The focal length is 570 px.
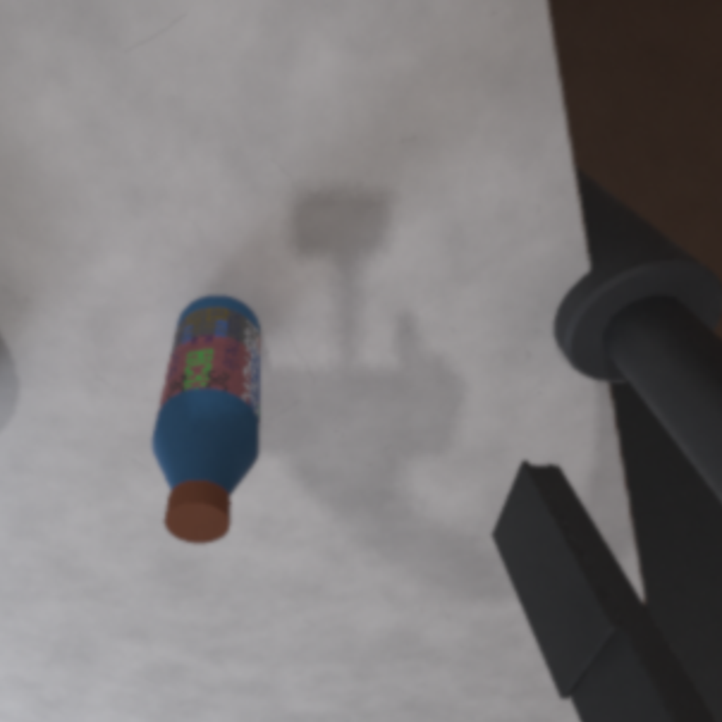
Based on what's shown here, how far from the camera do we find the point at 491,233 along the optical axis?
0.357 meters

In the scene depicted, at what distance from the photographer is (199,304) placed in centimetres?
34.5

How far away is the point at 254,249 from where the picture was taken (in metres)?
0.338

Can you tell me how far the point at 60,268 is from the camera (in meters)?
0.324

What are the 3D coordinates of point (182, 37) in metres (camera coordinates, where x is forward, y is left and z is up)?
(0.265, 0.088, 0.158)

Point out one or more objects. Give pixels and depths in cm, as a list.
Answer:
- bottle [209,414]: 26.7 cm

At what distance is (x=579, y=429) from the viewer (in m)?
0.470

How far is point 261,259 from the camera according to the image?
0.343m

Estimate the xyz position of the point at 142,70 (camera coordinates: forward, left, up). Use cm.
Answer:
(26.9, 11.1, 14.6)

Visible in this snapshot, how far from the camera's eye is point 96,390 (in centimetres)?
38.4

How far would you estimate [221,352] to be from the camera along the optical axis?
0.306m
